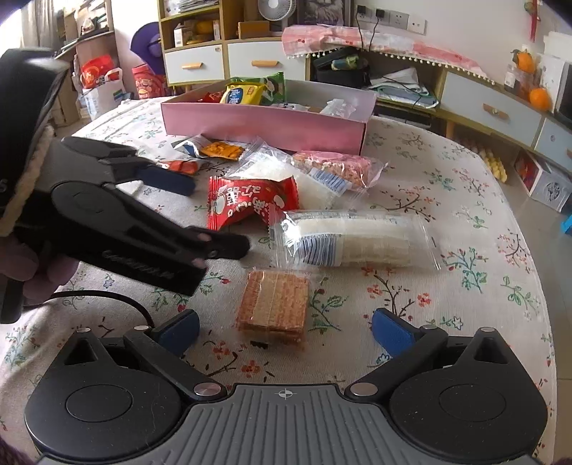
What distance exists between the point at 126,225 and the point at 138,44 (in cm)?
157.0

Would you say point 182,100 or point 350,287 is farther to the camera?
point 182,100

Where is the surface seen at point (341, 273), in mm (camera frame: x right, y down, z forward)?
(37, 18, 176)

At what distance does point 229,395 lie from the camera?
0.055 m

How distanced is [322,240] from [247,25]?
1.164 metres

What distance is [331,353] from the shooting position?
0.451ft

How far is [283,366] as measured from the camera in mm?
133

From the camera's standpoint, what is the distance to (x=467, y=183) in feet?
0.853

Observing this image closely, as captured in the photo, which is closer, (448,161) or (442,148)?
(448,161)

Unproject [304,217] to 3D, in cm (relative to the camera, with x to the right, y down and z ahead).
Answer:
(1.2, -1.9, 17.8)

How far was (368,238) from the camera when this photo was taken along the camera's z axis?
169 millimetres

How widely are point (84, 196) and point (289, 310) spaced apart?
0.395 feet

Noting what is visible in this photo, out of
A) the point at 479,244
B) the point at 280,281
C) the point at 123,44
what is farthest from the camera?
the point at 123,44

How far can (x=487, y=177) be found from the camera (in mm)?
272

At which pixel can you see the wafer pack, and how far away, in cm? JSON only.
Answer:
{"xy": [273, 307], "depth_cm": 13.6}

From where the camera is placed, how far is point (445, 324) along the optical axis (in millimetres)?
145

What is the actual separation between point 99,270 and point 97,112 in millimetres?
1911

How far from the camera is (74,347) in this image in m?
0.062
